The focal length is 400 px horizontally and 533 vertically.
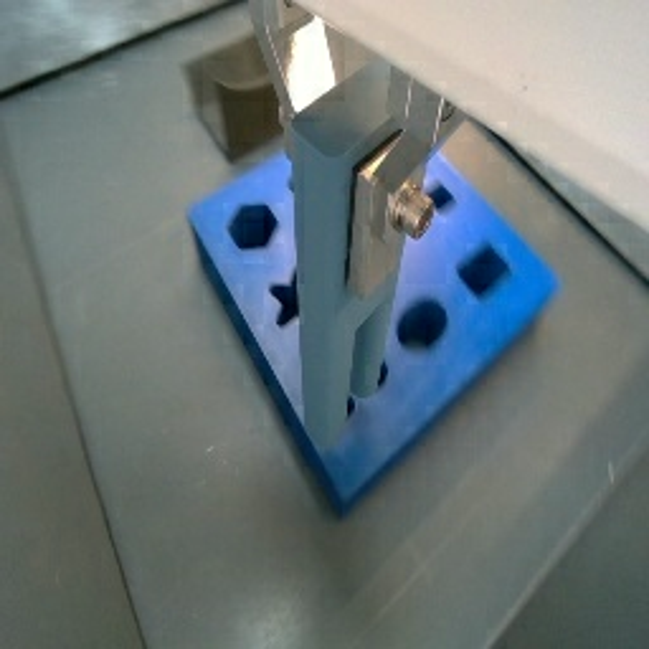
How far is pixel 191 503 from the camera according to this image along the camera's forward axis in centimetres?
29.4

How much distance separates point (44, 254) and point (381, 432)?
347 millimetres

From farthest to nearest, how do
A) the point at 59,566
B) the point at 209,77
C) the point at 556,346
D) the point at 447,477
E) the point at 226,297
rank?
1. the point at 209,77
2. the point at 556,346
3. the point at 226,297
4. the point at 447,477
5. the point at 59,566

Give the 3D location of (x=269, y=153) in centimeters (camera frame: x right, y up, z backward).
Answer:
(-5.4, 14.8, -45.1)

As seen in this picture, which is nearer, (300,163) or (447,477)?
(300,163)

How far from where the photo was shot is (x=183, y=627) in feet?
0.86

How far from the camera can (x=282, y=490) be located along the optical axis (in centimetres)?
30.0

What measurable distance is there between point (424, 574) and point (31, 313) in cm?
35.6

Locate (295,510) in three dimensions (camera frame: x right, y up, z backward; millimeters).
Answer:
(-16, -102, -294)

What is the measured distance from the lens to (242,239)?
1.202 feet

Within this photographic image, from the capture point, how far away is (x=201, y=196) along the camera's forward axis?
42.1 centimetres

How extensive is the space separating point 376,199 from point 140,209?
14.15 inches

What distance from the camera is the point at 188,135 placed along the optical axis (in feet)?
1.51

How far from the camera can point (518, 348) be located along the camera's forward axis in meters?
0.35

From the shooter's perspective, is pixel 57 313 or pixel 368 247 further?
pixel 57 313

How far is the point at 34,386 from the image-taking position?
0.991 ft

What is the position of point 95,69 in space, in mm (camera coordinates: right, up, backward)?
(-286, 249, -507)

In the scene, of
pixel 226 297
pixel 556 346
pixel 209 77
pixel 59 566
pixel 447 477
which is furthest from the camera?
pixel 209 77

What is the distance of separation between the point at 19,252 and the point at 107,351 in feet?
0.39

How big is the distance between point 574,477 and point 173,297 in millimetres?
358

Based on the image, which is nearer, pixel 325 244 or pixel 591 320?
pixel 325 244

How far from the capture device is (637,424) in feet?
1.08

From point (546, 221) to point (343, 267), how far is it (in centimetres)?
36.3
